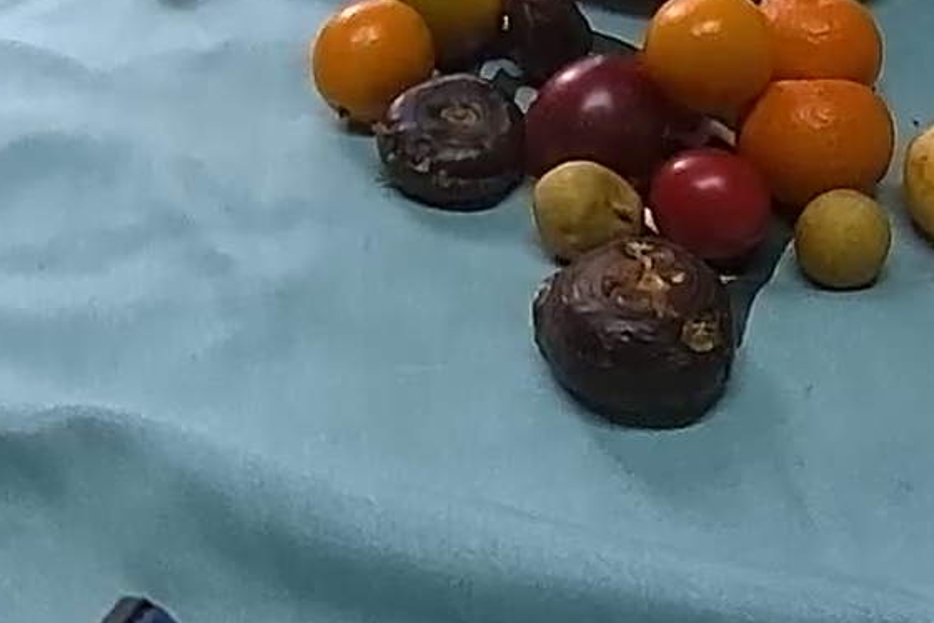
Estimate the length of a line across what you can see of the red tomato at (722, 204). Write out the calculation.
Actual span ≈ 3.1 cm
Edge pixels: (651, 204), (771, 204)
Span in pixels = 771 - 651 = 120 px
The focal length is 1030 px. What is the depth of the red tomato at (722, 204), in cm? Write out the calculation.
Distance = focal length * actual span / span in pixels = 1030 * 3.1 / 120 = 26.6 cm
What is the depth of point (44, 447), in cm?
20.4
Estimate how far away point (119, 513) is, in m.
0.198
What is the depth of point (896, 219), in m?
0.284
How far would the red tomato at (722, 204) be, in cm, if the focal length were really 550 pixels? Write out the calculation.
Distance = focal length * actual span / span in pixels = 550 * 3.1 / 120 = 14.2 cm
